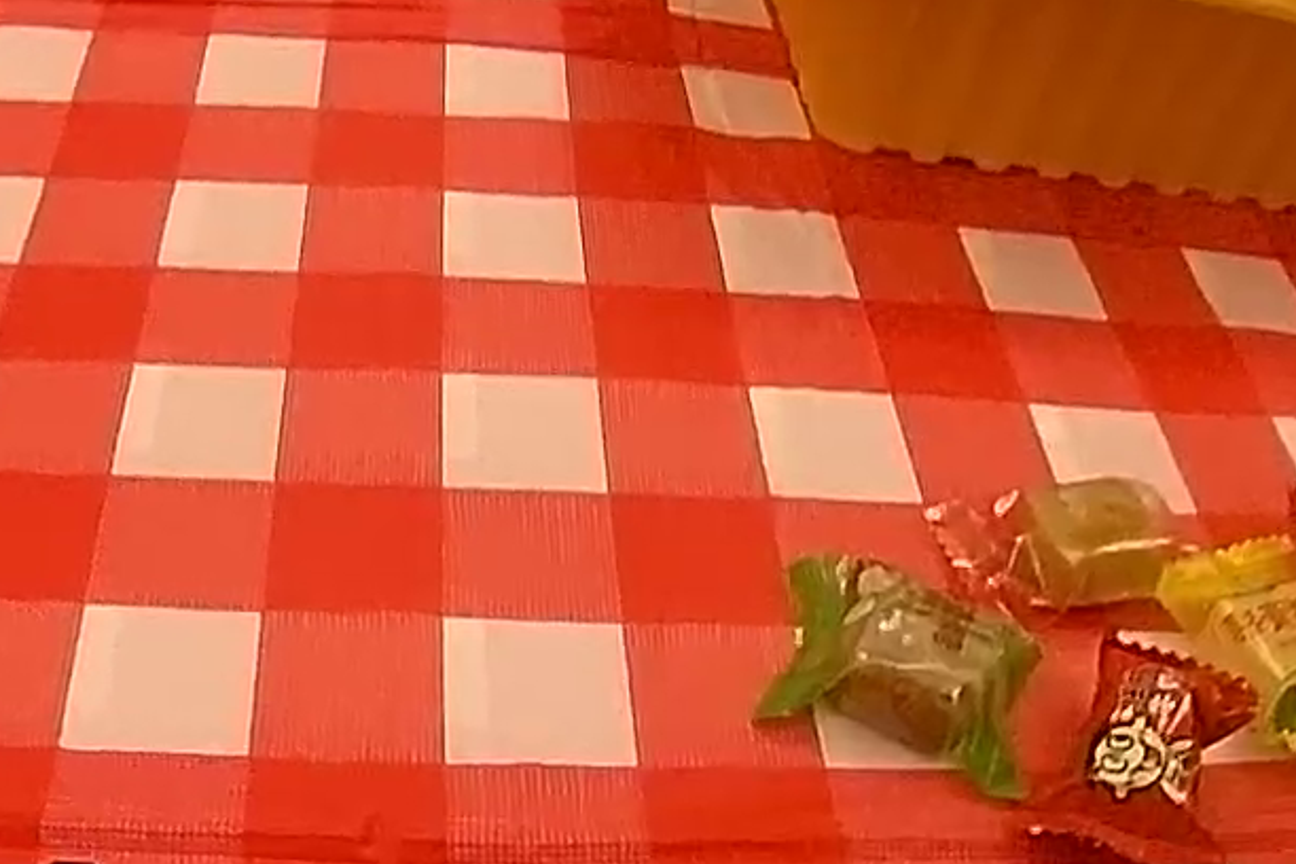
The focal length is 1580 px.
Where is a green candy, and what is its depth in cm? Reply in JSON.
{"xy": [896, 649], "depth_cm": 22.8}
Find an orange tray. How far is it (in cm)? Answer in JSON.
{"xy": [1193, 87], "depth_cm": 32.3}
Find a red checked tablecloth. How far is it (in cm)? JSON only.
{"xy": [178, 424], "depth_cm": 26.1}
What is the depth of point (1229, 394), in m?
0.308
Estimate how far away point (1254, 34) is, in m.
0.308
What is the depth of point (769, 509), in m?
0.265
